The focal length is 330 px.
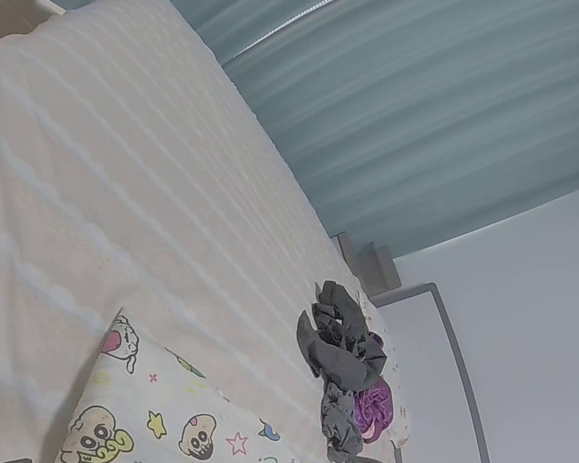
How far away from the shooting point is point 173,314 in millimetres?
326

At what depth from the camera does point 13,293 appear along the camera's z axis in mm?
168

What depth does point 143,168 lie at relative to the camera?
1.292 feet

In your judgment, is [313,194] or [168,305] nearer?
[168,305]

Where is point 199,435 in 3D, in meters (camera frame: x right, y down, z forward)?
(-0.070, 0.174, 0.242)

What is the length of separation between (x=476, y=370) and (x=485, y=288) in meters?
0.51

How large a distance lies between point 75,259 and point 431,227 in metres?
2.24

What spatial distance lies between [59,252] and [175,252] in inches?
6.51

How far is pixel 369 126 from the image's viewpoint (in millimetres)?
1665

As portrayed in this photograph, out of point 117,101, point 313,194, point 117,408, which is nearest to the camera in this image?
point 117,408

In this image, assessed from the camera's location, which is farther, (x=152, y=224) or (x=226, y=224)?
(x=226, y=224)

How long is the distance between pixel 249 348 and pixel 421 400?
1547 millimetres

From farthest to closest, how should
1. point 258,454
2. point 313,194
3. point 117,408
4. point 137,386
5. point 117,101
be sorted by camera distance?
point 313,194, point 117,101, point 258,454, point 137,386, point 117,408

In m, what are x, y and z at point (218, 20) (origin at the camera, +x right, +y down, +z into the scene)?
(-0.228, -0.853, 1.236)

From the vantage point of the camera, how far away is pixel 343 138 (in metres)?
1.70

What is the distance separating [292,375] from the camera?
0.56 meters

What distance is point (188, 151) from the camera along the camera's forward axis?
1.792 feet

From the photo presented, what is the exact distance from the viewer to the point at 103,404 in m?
0.17

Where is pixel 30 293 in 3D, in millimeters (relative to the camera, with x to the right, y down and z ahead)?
(-178, 37, 181)

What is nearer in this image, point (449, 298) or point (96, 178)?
point (96, 178)

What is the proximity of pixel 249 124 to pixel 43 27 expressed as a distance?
2.467 ft

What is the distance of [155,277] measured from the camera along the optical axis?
32.3 cm

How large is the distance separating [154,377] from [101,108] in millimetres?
331
